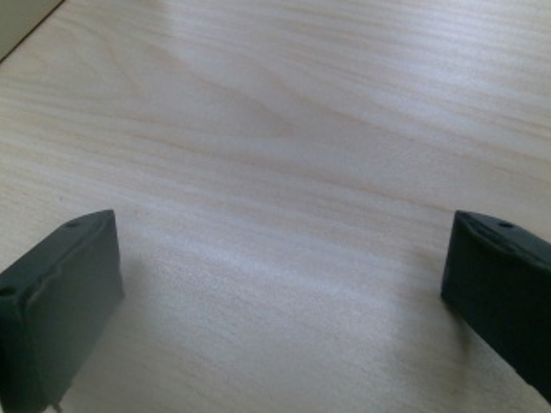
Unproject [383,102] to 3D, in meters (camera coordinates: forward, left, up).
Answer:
(0.175, -0.049, 0.048)

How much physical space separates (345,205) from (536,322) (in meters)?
0.078

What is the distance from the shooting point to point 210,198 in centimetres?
14.6

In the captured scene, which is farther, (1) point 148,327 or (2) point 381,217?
(2) point 381,217

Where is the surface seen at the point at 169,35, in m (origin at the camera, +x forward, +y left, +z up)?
(0.194, 0.056, 0.091)

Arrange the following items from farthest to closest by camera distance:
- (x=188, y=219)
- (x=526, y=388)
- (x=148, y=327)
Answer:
(x=188, y=219) → (x=148, y=327) → (x=526, y=388)

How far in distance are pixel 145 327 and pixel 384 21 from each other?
192mm

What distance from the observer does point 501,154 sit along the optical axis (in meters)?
0.163

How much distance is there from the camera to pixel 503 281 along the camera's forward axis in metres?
0.082

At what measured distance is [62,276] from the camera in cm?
6.7

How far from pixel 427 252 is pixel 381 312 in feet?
0.097

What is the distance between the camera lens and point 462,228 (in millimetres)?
94

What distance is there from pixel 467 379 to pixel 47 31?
0.246 metres

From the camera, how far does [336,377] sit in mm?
116

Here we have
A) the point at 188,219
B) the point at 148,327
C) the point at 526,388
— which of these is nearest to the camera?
the point at 526,388

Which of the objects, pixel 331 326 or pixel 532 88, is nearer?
pixel 331 326

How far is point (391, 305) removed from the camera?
0.128 m

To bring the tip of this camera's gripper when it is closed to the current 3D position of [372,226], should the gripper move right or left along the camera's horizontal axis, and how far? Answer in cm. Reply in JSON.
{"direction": "right", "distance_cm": 3.5}

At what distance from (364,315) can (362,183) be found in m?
0.053

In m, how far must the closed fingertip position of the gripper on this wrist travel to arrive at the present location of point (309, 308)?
0.032

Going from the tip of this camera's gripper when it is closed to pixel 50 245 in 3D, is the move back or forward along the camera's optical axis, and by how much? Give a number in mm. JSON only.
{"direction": "back", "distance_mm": 40}

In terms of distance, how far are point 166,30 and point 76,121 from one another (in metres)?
0.072

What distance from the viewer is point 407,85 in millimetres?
181

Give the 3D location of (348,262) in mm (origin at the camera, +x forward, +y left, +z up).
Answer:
(135, -26, -20)

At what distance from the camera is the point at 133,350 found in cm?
11.6

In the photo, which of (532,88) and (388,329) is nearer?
(388,329)

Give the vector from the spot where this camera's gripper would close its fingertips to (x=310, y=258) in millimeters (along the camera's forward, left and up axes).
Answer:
(22, -12, -12)
